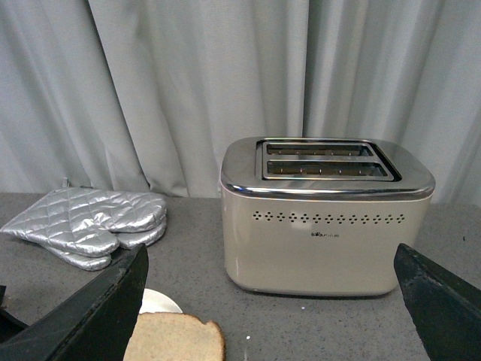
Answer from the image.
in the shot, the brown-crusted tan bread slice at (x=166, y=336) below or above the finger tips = below
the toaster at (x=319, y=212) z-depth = 33 cm
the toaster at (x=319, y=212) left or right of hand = right
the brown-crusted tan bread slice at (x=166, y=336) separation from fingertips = 31 cm
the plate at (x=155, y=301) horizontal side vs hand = left
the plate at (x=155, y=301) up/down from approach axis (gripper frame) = down: 27 cm
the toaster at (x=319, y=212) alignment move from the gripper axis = right: 8 cm, down: 12 cm
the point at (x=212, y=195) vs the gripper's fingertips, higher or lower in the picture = higher
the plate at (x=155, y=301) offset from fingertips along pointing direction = 19 cm
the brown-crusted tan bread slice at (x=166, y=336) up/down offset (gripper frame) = down: 26 cm
